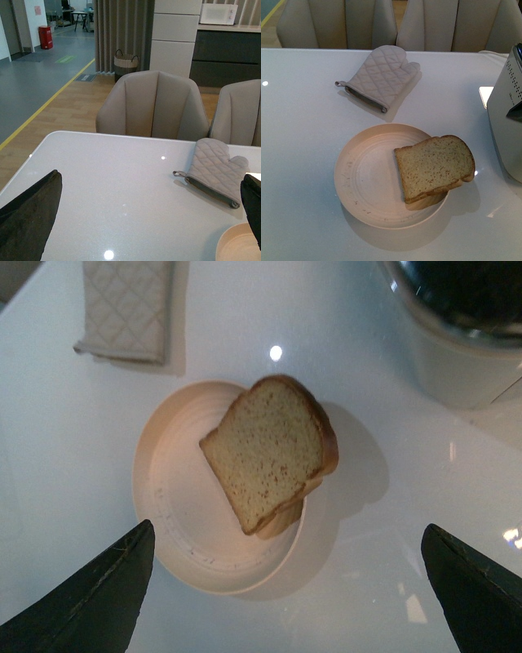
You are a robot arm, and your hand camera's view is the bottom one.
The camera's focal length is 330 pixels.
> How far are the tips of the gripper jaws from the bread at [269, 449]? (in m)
My estimate: 0.189 m.
